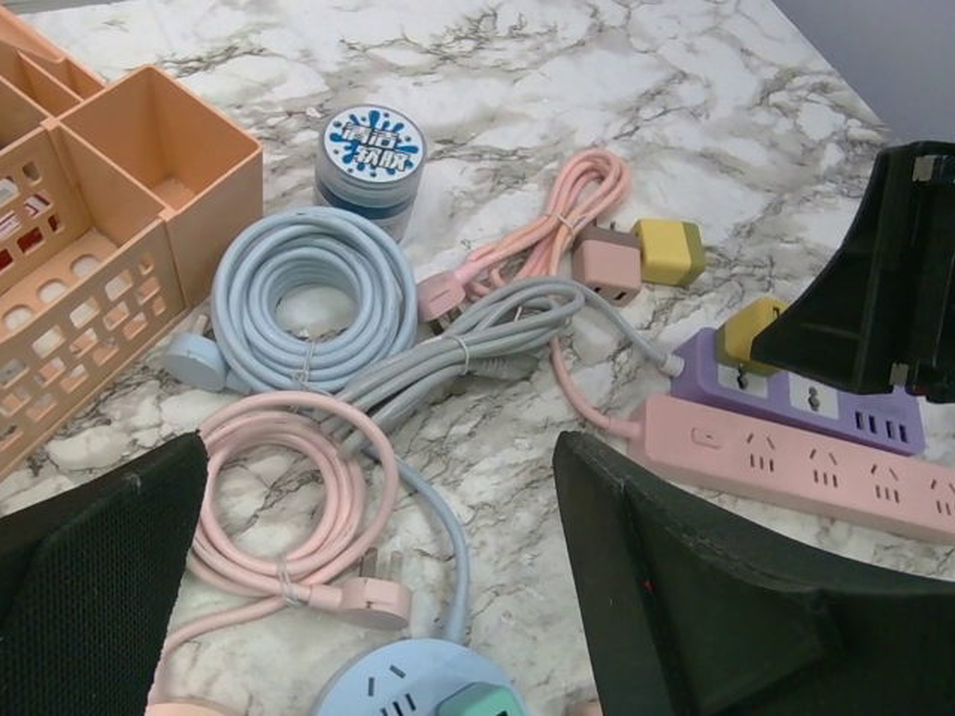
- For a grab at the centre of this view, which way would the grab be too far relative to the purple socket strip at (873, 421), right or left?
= left
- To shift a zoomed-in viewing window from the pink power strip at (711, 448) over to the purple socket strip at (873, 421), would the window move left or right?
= right
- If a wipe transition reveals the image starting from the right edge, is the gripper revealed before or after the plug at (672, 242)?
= after
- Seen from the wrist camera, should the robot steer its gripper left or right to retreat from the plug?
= left
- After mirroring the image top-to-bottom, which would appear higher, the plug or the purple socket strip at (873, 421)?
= the purple socket strip
